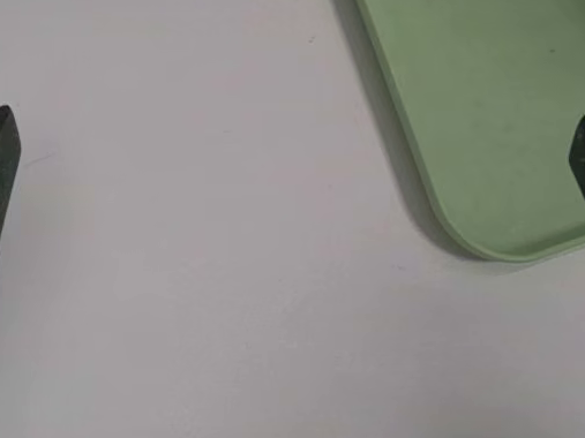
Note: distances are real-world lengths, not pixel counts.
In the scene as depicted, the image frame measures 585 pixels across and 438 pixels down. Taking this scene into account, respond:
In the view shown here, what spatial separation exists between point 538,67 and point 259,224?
150mm

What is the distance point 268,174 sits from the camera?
304 millimetres

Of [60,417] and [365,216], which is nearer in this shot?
[60,417]

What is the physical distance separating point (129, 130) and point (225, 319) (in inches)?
3.31

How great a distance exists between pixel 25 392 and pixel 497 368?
7.23 inches

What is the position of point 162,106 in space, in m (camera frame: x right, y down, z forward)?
(-0.054, -0.046, 0.299)

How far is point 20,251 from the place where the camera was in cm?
27.6

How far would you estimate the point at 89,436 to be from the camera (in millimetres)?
269

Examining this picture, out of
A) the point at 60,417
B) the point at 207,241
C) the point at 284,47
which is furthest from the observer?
the point at 284,47

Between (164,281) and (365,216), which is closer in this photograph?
(164,281)

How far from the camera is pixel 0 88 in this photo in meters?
0.28

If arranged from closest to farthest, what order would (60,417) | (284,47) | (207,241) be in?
(60,417), (207,241), (284,47)

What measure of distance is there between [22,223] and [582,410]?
235 millimetres

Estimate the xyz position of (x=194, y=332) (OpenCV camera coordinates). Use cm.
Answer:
(-3.8, 4.3, 28.5)

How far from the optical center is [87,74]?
0.967 feet

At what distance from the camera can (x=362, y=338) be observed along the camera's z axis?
30.0cm

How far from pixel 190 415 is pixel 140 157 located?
0.331ft

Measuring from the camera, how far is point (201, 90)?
30.4 centimetres

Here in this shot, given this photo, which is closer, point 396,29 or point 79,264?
point 79,264

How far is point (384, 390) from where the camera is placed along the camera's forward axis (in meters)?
0.30

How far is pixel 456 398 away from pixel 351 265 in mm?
66

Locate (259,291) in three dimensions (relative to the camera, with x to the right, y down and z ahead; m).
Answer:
(-0.014, 0.028, 0.294)

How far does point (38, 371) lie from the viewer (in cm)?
26.9
